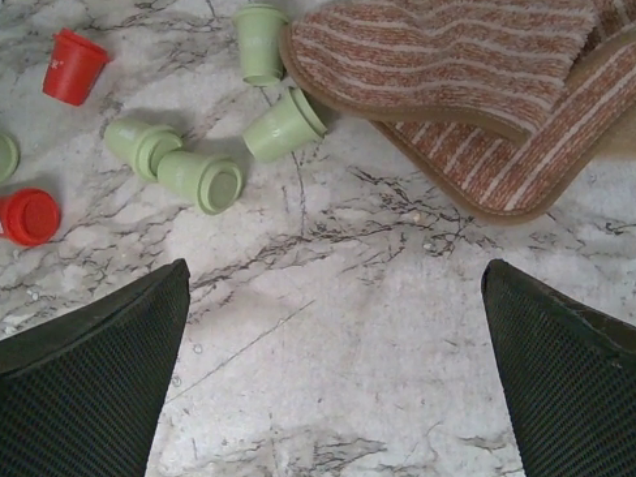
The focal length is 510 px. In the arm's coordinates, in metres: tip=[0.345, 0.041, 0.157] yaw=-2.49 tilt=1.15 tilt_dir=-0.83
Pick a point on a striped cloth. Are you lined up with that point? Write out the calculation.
Striped cloth: at (494, 74)
Spot straight below the gripper: (381, 314)
Gap right in the picture ≈ 0.065 m
Gap up in the picture ≈ 0.115 m
Picture right, in the arm's axes = (cos(yaw), sin(yaw)) = (cos(-2.49), sin(-2.49)) = (-0.795, -0.606)
Picture up, in the arm's axes = (-sin(yaw), cos(yaw)) = (0.606, -0.795)
Move = gap right × picture right + gap up × picture up = 0.065 × (-0.795, -0.606) + 0.115 × (0.606, -0.795) = (0.018, -0.131) m
Goal = tip + move = (0.345, 0.041) + (0.018, -0.131) = (0.363, -0.090) m
Length of the move = √(0.018² + (-0.131)²) = 0.132 m
Lined up (within 0.02 m)? 0.132 ≥ 0.02, so no
